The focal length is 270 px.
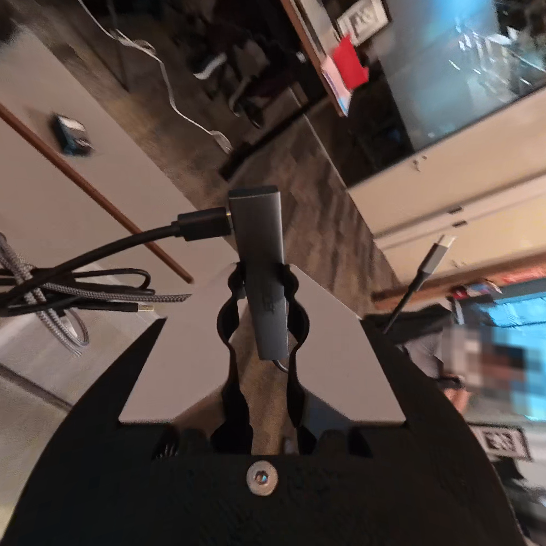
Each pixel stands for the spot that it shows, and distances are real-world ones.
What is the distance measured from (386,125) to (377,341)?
3990mm

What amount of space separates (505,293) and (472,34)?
3.479 metres

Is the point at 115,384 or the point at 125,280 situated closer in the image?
the point at 115,384

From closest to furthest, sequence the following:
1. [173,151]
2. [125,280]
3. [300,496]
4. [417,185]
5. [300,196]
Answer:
[300,496] < [125,280] < [173,151] < [300,196] < [417,185]

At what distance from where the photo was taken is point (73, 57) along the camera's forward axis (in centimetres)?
130.0

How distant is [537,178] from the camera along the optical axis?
3.335 metres

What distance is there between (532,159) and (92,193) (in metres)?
4.456

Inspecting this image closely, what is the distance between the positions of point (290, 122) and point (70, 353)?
1863 millimetres

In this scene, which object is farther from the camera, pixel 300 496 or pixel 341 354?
pixel 341 354

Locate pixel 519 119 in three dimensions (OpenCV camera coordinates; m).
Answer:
(2.605, -1.599, 3.061)

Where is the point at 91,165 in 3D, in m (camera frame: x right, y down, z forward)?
(-0.327, -0.190, 0.492)

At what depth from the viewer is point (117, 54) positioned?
1.511 meters

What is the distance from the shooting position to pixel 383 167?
3.715 meters

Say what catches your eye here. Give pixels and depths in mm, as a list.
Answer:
- small dark blue box (73, 135): 458 mm
- slim grey hub (258, 247): 128 mm

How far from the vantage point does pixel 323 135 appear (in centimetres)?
366.2

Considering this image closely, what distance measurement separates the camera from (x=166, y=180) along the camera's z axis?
61.6cm

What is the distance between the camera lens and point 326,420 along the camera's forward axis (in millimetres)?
65

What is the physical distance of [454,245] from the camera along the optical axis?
4.246 meters
